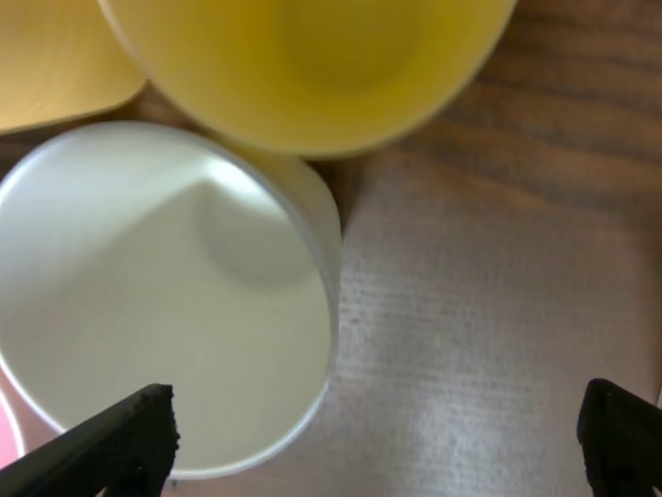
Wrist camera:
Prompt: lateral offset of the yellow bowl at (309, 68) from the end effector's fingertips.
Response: Just about 1.9 cm left.

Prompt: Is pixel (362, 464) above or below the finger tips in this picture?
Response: In the picture, pixel (362, 464) is below the finger tips.

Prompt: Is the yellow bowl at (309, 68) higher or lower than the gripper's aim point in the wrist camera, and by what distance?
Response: Jog 5.7 cm up.

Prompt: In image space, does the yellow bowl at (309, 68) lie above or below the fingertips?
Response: The yellow bowl at (309, 68) appears above the fingertips in the photo.

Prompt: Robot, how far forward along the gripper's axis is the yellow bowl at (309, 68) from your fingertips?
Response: 9.8 cm or so.

